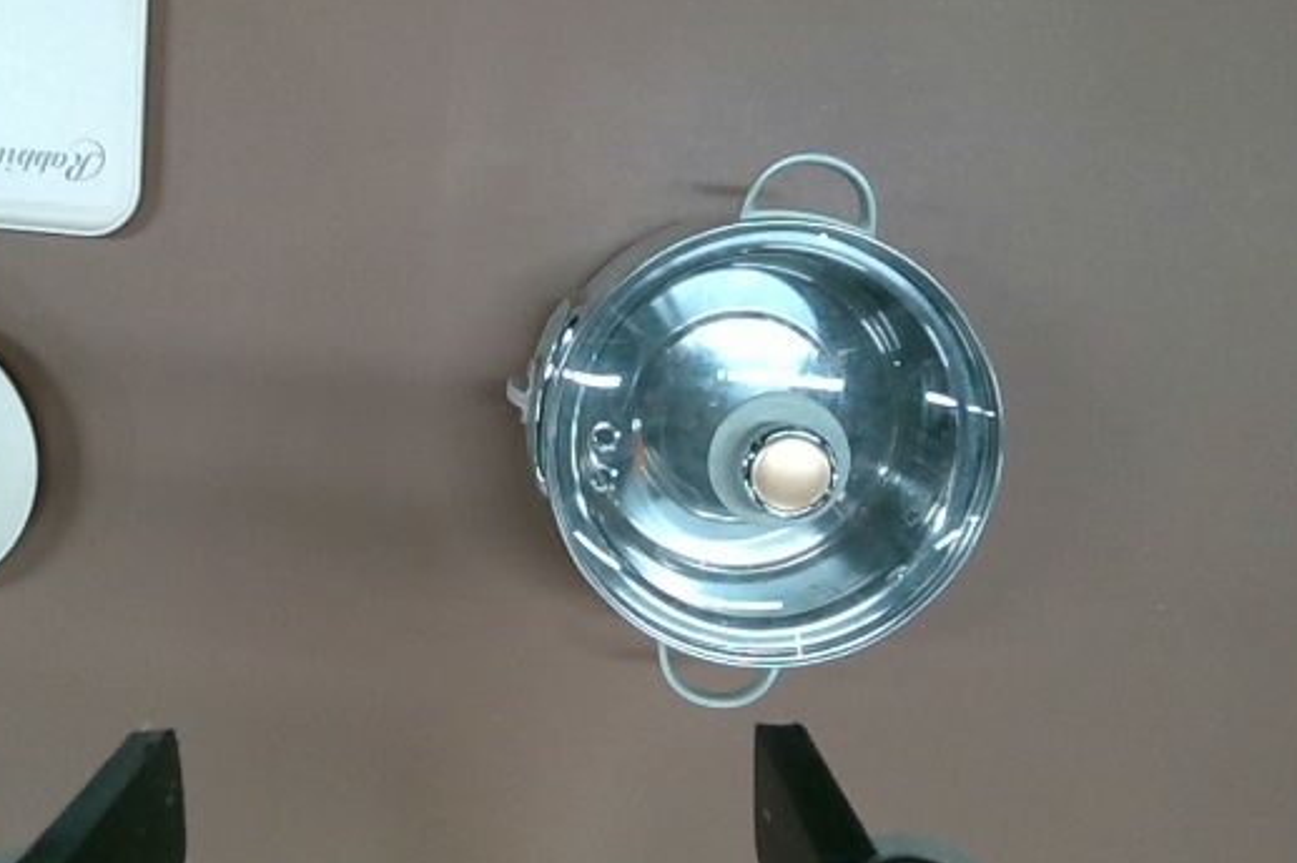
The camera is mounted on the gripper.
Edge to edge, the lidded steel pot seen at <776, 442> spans 24.1 cm.
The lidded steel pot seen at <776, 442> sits 46.0 cm from the camera.
